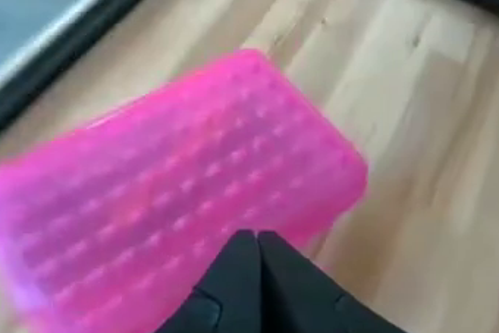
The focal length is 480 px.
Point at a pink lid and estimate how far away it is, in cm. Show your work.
Position in the image: (172, 192)
Edge pixels: (4, 286), (331, 123)
Span in pixels = sqrt((331 - 4)^2 + (286 - 123)^2) = 365 px
True span: about 19.9 cm
Distance = focal length * true span / span in pixels = 480 * 19.9 / 365 = 26.2 cm
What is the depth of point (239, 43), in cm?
40.2
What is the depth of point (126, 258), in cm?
22.4
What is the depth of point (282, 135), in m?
0.272
